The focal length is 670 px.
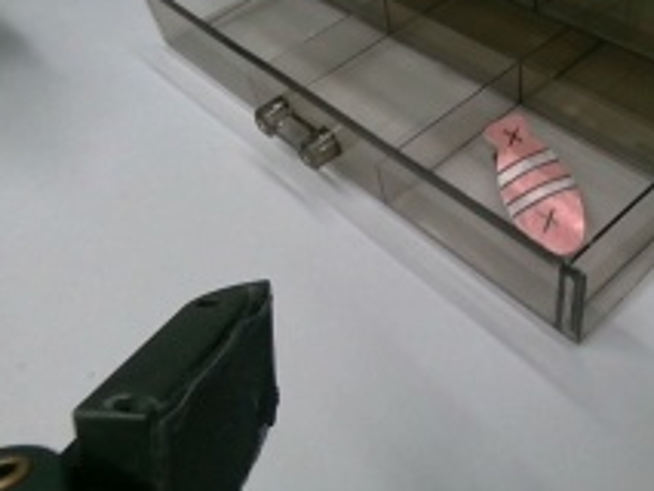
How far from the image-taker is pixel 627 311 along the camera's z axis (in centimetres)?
17.4

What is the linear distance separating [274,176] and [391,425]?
0.10 meters

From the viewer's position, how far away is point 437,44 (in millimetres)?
267

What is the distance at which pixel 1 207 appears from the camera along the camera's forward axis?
0.844 ft

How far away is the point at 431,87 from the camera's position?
0.25 m

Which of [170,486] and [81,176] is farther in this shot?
[81,176]

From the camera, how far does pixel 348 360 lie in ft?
0.60

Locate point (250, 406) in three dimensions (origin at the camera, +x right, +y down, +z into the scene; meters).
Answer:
(-0.009, 0.021, 0.087)

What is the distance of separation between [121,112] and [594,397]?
21.3 centimetres

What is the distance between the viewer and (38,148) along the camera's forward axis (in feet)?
0.91

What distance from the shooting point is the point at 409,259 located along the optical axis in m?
0.20

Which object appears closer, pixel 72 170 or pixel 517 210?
pixel 517 210

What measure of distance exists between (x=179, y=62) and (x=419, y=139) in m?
0.13

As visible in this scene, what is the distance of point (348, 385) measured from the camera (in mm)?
178

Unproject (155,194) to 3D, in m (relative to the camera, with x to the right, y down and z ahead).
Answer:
(-0.058, -0.017, 0.245)

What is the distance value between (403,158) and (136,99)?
143 mm

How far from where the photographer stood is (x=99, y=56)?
1.030 feet

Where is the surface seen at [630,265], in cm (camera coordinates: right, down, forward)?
(8.4, 0.5, 17.2)

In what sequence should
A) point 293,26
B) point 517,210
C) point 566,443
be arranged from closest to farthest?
point 566,443
point 517,210
point 293,26

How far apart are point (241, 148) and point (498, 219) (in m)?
0.12

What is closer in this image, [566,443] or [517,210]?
[566,443]

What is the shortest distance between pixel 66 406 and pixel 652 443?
0.15m

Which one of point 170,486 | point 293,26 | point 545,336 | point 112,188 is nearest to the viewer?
point 170,486
